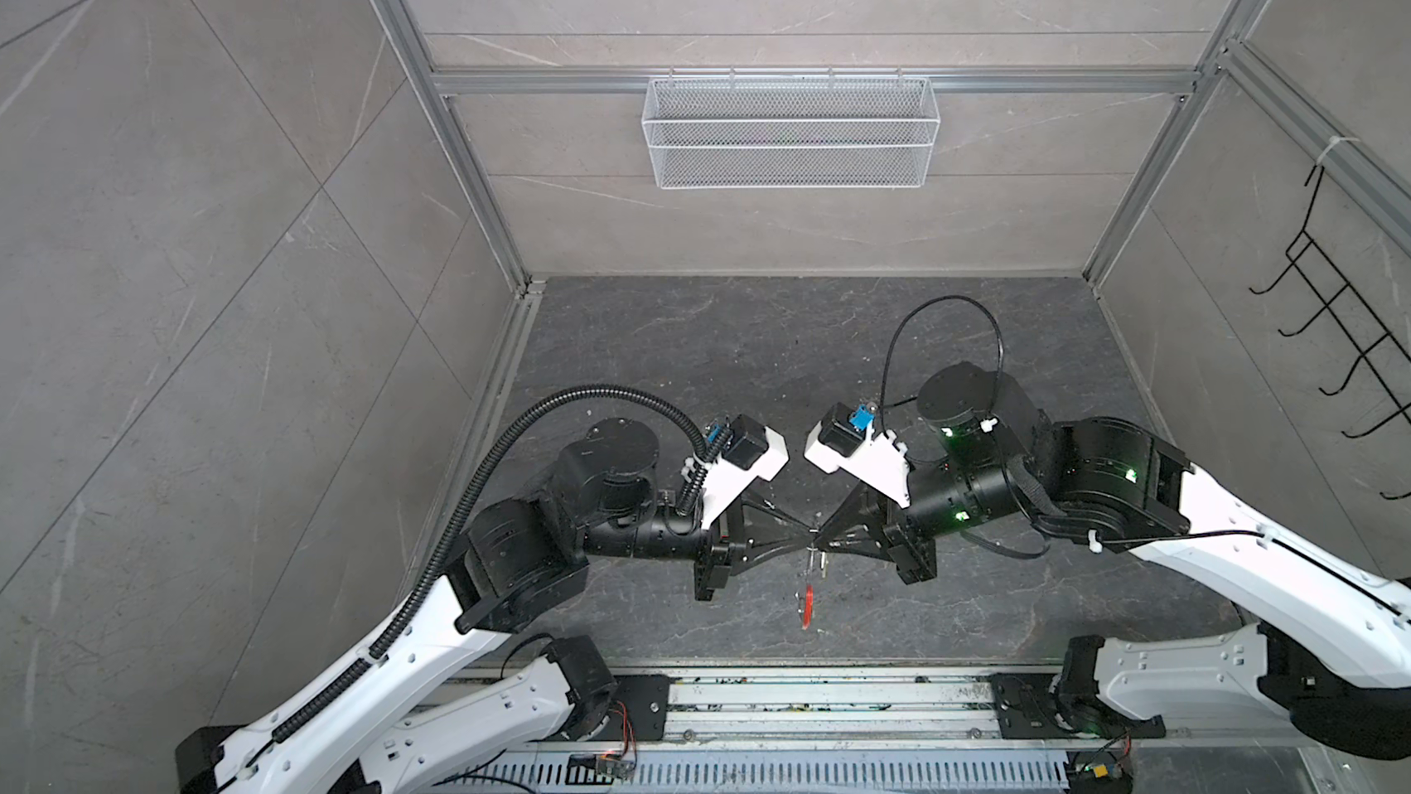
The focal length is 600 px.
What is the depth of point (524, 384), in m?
1.07
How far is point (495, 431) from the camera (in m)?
1.02
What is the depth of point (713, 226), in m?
1.18
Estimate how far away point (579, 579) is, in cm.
45.2
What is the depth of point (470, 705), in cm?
56.6
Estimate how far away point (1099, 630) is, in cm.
81.6
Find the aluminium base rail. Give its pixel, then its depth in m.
(733, 731), 0.742 m
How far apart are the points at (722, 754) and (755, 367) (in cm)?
57.1
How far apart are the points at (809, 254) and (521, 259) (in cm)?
58.9
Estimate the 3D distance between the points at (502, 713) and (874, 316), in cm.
84.3
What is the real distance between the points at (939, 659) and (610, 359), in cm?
71.3
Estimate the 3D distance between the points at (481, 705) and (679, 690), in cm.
27.4
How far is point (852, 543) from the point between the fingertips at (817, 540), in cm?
3.4
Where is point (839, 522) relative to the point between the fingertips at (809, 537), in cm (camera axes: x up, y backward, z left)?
2.2, 2.6, -2.4
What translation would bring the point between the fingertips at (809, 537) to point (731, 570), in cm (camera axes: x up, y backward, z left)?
-2.1, 2.3, 6.9
